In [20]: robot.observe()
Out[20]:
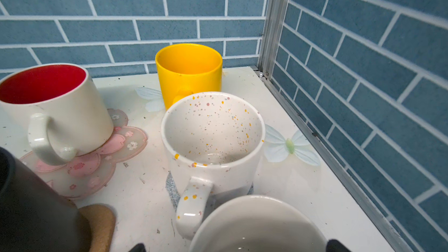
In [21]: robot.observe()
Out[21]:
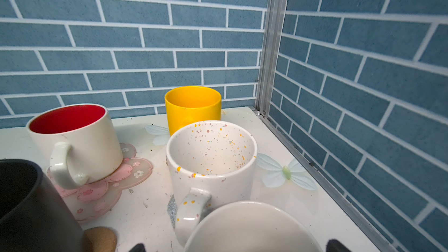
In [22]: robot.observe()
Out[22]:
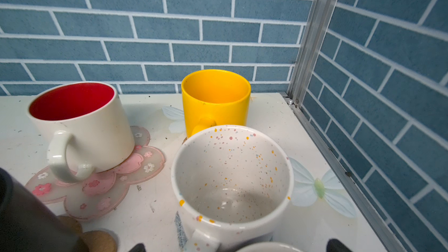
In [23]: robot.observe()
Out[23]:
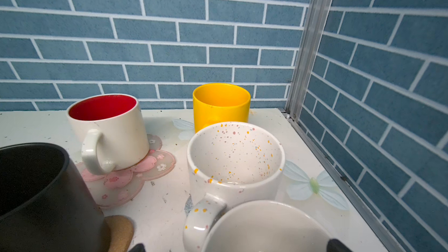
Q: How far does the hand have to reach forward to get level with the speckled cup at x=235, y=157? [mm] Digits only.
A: 133
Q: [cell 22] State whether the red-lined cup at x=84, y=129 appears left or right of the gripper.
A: left
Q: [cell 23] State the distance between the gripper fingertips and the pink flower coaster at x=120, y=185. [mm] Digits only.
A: 222
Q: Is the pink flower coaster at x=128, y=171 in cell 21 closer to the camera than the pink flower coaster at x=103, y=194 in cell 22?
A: No.
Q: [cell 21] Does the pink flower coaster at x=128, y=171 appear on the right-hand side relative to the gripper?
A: No.
